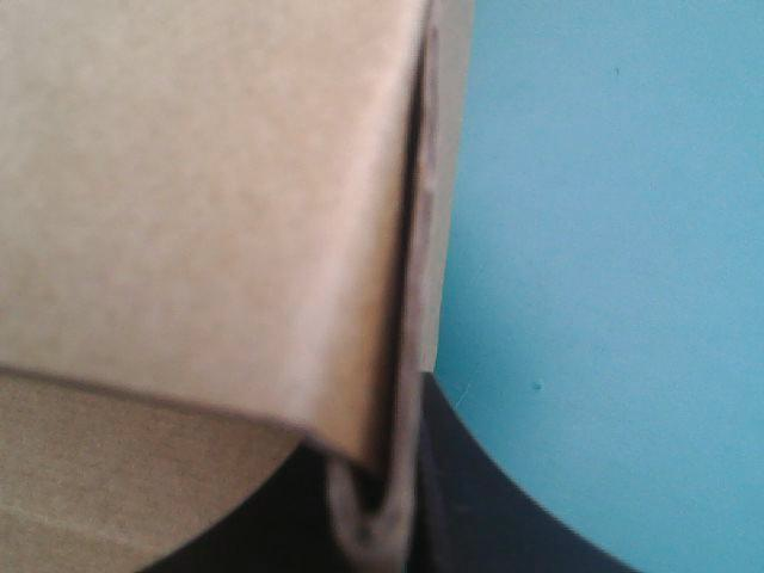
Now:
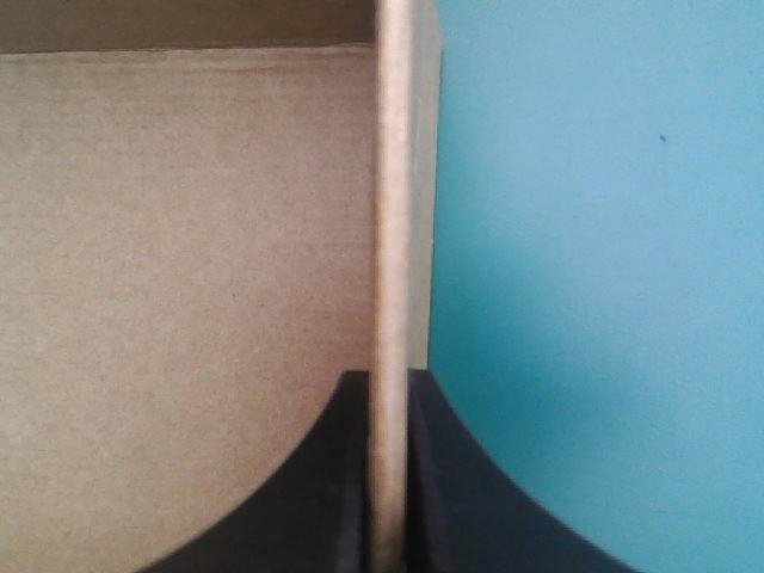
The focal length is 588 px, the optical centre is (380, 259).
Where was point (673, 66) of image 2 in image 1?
[629, 26]
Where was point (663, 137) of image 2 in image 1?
[621, 64]
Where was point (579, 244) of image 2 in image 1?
[572, 120]
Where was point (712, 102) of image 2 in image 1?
[648, 46]
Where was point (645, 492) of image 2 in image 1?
[600, 257]
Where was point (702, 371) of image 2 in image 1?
[635, 191]
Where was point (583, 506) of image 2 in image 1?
[565, 264]
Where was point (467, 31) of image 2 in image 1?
[517, 0]
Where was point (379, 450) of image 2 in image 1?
moved
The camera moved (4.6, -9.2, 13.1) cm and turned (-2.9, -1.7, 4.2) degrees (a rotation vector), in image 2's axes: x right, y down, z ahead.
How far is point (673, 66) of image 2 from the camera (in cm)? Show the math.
Match in image 1: (629, 26)
Lens distortion: small
Corrected for the turn = (629, 26) rotated by (2.9, 1.7, -4.2) degrees = (636, -32)
Disparity in y = -32 - 66 = -98 px
Pixels from centre = -32 - 259 = -291 px
Depth = (focal length * move down - pixels from centre * move ahead) / disparity = (588 * (-9.2) - (-291) * 13.1) / (-98) = (-5409.6 - (-3812.1)) / (-98) = -1597.5 / (-98) = 16.3 cm
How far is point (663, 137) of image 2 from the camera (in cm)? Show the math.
Match in image 1: (621, 64)
Lens distortion: small
Corrected for the turn = (621, 64) rotated by (2.9, 1.7, -4.2) degrees = (630, 9)
Disparity in y = 9 - 137 = -128 px
Pixels from centre = 9 - 259 = -250 px
Depth = (focal length * move down - pixels from centre * move ahead) / disparity = (588 * (-9.2) - (-250) * 13.1) / (-128) = (-5409.6 - (-3275)) / (-128) = -2134.6 / (-128) = 16.7 cm
